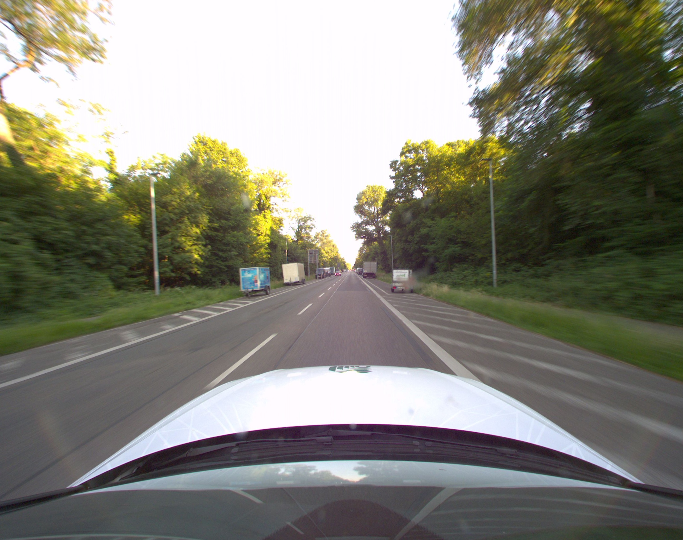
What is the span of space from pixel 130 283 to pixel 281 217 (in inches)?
1125

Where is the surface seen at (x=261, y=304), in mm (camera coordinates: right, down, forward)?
(-4357, 1849, 13136)

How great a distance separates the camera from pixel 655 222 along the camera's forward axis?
1126 centimetres

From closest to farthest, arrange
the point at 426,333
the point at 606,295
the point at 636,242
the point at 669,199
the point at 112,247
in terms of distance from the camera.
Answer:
the point at 426,333, the point at 606,295, the point at 636,242, the point at 669,199, the point at 112,247

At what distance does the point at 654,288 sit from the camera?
7795 mm

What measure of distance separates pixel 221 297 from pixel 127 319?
6.75 metres

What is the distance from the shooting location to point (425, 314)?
8910 mm

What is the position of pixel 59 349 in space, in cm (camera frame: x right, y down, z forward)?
(-722, 201, 643)

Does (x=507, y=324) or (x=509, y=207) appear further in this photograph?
(x=509, y=207)

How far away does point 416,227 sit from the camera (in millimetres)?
37605

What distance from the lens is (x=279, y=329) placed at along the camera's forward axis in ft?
23.0

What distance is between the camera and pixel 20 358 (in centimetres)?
558

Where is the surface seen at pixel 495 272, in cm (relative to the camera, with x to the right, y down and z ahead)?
(1084, 31, 1857)

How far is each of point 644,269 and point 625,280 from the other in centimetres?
156

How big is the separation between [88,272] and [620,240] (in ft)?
89.6

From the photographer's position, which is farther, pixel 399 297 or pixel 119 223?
pixel 119 223

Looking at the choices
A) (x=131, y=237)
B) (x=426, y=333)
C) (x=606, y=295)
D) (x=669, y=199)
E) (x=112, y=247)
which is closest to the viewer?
(x=426, y=333)

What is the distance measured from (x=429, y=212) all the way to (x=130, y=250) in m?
28.8

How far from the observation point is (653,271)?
313 inches

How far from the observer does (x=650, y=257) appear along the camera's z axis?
1012cm

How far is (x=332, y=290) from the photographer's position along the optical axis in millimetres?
20506

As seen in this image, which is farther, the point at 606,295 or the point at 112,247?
the point at 112,247

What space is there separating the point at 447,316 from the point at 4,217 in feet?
58.2
